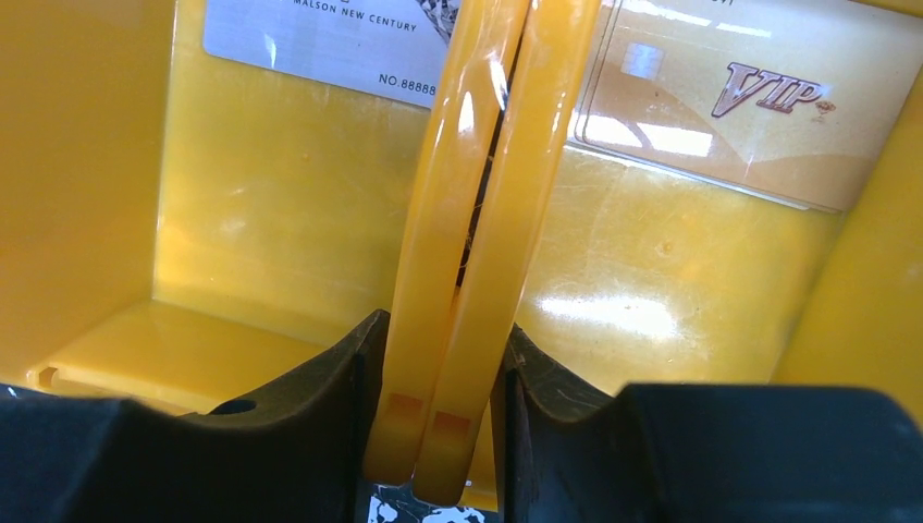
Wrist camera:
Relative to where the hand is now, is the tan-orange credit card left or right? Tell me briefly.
Right!
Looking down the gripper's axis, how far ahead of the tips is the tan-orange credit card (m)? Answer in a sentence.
The tan-orange credit card is 0.049 meters ahead.
